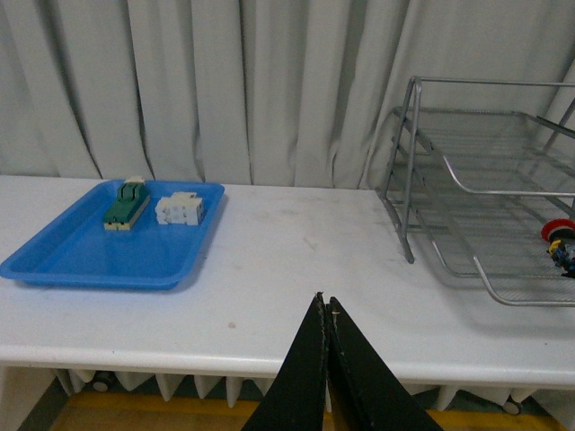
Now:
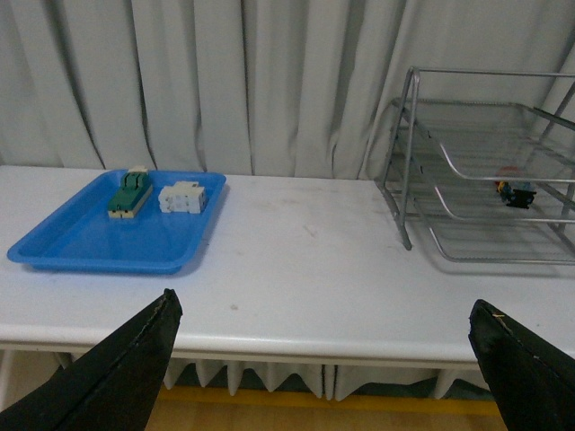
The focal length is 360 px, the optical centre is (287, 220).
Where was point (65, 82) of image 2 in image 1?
[61, 91]
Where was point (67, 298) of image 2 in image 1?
[59, 316]
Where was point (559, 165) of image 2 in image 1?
[564, 176]
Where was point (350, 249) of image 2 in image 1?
[351, 262]
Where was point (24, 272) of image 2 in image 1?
[17, 288]
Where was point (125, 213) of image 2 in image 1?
[121, 225]
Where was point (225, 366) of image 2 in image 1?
[224, 377]
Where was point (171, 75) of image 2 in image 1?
[168, 85]
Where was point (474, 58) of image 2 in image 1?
[477, 67]
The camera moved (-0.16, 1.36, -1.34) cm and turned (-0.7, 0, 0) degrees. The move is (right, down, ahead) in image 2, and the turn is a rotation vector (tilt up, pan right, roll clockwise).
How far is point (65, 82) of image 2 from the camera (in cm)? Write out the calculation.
Match in image 1: (61, 91)
Lens distortion: small
Without the rotation = (61, 91) rotated by (0.7, 0, 0) degrees = (60, 86)
Disparity in x = 60 - 65 = -5 px, too small to triangulate
Estimated depth ~ 68.0 cm
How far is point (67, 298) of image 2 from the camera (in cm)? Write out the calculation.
Match in image 1: (59, 316)
Lens distortion: small
Without the rotation = (59, 316) rotated by (0.7, 0, 0) degrees = (60, 311)
Disparity in y = 311 - 298 = 13 px
Pixels from centre = 311 - 220 = 91 px
Depth = (focal length * move down - pixels from centre * move ahead) / disparity = (360 * 1.36 - 91 * (-1.34)) / 13 = (489.6 - (-121.94)) / 13 = 611.54 / 13 = 47.0 cm
